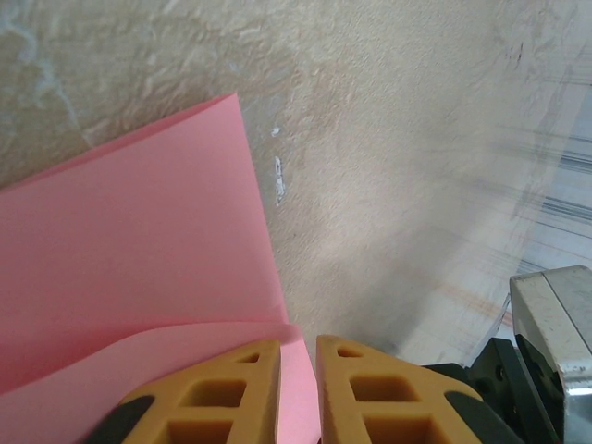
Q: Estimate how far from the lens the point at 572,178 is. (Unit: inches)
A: 20.5 inches, roughly.
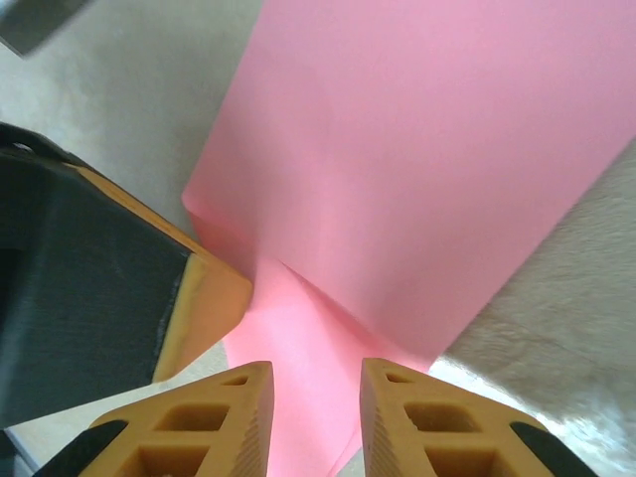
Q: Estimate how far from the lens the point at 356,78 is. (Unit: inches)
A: 4.1 inches, roughly.
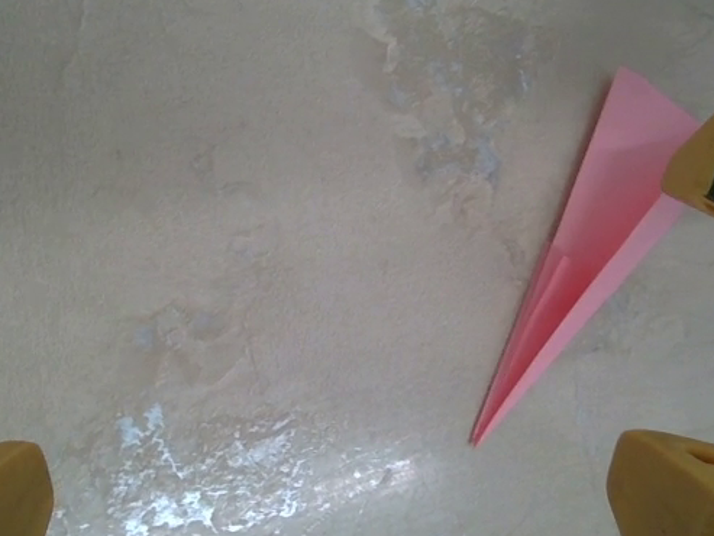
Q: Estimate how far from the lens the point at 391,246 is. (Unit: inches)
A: 9.1 inches, roughly.
